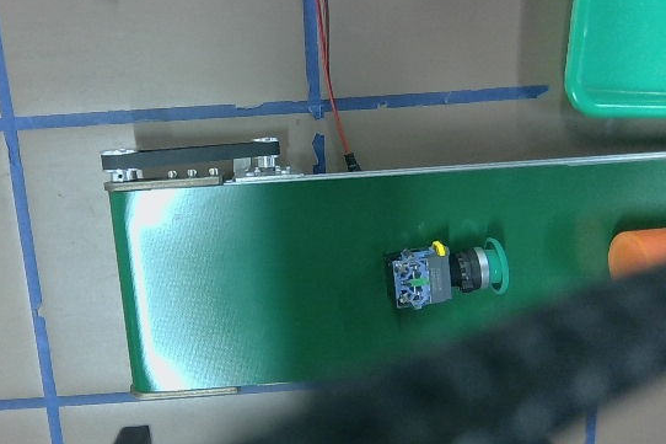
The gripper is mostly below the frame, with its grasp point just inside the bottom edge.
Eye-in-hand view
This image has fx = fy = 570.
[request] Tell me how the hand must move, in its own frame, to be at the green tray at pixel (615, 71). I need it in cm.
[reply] right 25.7 centimeters, up 15.2 centimeters, forward 30.7 centimeters
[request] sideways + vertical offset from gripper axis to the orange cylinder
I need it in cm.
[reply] right 24.0 centimeters, up 1.9 centimeters
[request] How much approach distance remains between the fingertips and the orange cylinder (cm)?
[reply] roughly 23.9 centimeters
